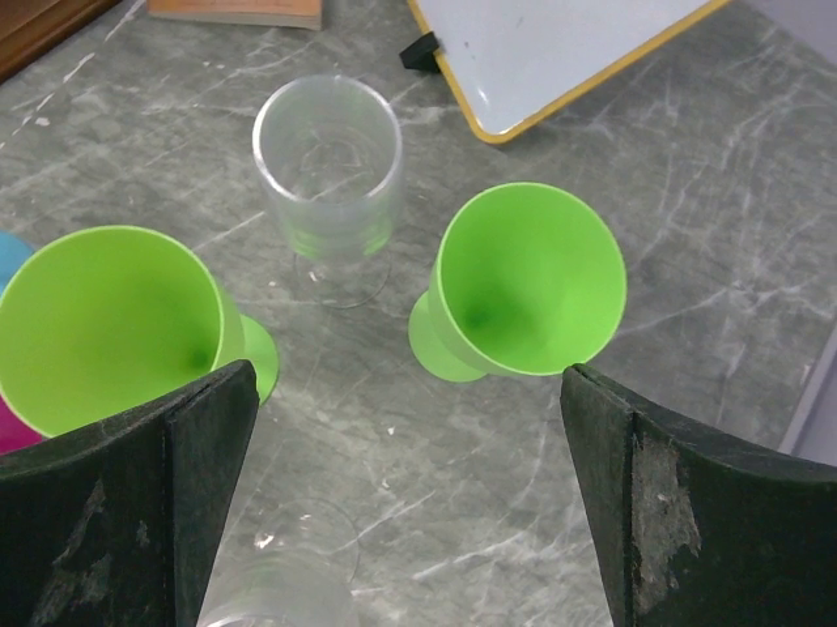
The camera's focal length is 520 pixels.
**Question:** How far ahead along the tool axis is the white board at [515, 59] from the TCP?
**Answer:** 28.8 cm

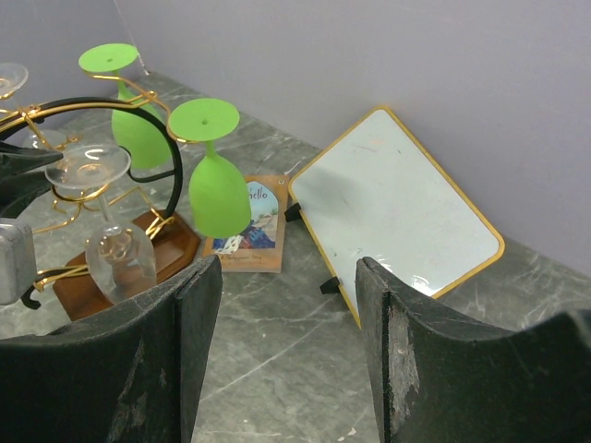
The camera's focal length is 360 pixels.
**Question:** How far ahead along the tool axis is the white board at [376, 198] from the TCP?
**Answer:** 28.0 cm

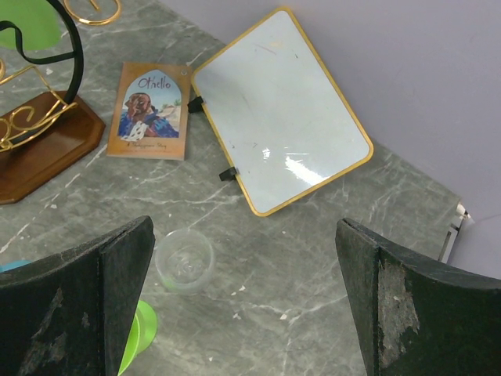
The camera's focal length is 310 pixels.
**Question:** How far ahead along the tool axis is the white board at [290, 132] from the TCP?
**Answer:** 29.5 cm

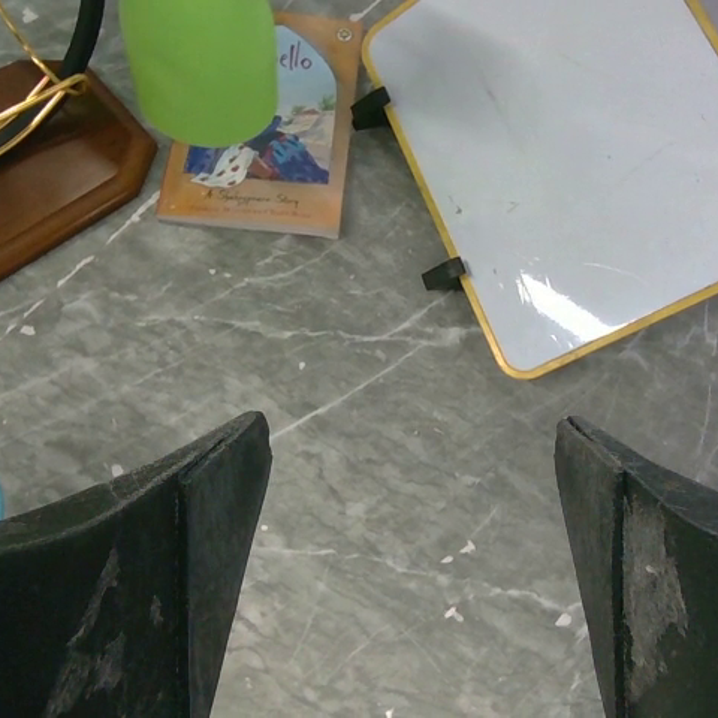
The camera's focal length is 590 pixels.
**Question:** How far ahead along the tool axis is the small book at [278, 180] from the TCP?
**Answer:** 29.1 cm

